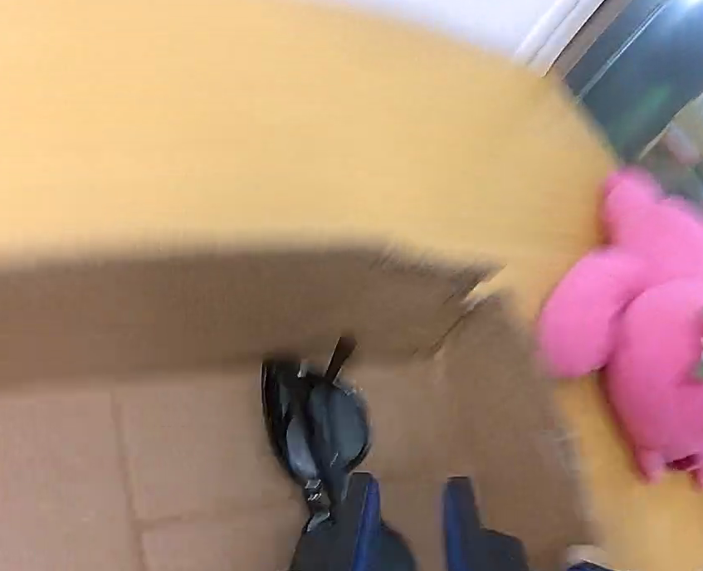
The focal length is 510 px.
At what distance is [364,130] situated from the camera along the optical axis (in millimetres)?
451

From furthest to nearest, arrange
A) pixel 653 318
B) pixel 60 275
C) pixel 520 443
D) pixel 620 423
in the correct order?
1. pixel 620 423
2. pixel 653 318
3. pixel 520 443
4. pixel 60 275

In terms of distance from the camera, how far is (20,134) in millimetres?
303

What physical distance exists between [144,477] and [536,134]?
0.592m

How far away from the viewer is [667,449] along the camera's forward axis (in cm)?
29.8

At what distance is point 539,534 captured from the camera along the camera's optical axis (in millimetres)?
211

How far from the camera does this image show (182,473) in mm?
220

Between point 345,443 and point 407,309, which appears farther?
point 407,309

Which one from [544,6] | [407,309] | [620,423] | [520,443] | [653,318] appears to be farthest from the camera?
[544,6]

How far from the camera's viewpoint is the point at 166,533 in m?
0.200

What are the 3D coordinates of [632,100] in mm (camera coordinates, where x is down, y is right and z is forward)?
(-315, 438, 697)

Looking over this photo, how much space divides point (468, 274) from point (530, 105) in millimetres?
507

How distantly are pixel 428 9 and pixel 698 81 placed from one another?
408 millimetres

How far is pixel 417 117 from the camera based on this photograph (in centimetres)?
50.4

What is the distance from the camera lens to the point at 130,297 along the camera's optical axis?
204 millimetres

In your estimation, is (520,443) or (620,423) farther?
(620,423)

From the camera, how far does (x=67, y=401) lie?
0.217 meters

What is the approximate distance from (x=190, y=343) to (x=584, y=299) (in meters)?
0.276

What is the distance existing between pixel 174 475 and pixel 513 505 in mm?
167

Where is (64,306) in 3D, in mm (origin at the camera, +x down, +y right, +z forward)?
(5, -122, 192)

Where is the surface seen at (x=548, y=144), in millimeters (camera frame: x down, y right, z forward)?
(-187, 246, 606)

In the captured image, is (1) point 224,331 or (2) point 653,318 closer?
(1) point 224,331

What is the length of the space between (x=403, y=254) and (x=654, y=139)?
644 millimetres
